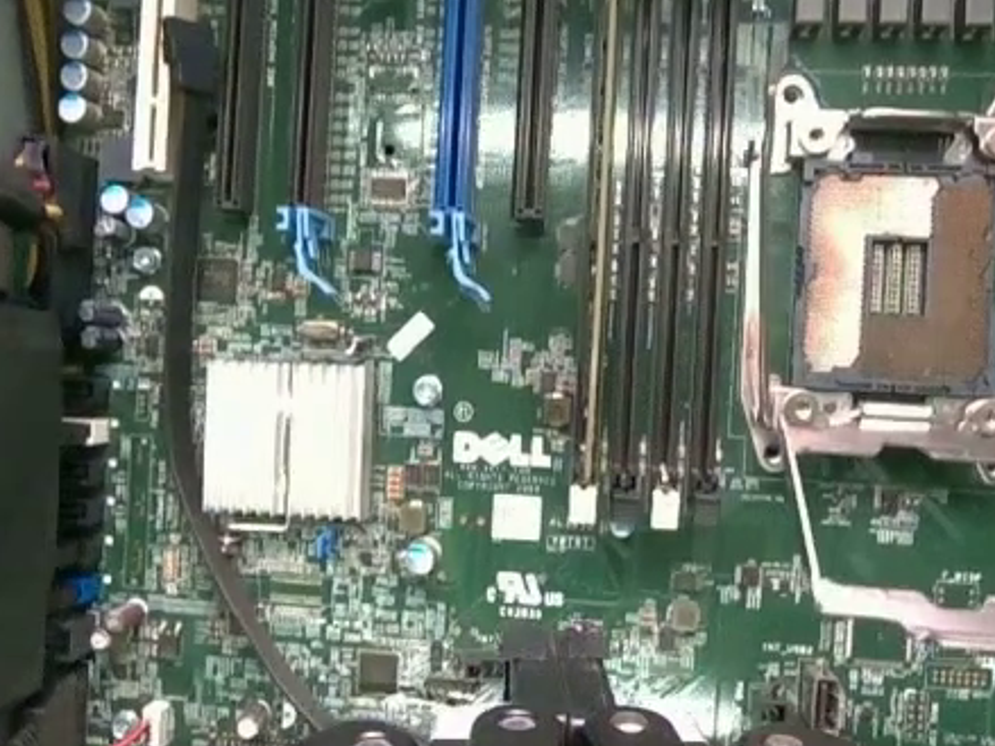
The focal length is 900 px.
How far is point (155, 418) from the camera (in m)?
0.252
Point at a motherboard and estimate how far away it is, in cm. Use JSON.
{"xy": [687, 300], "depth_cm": 23.3}
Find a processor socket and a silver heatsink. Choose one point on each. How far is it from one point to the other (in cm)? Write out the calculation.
Processor socket: pixel (898, 239), depth: about 22.8 cm
Silver heatsink: pixel (291, 425), depth: about 23.7 cm
Gap in the image plane: about 16.5 cm
Depth gap = 23.7 - 22.8 = 0.9 cm
Distance = sqrt(gap in the image plane^2 + depth gap^2) = sqrt(16.5^2 + 0.9^2) = 16.5 cm
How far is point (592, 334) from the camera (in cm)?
23.5
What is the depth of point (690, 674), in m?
0.237
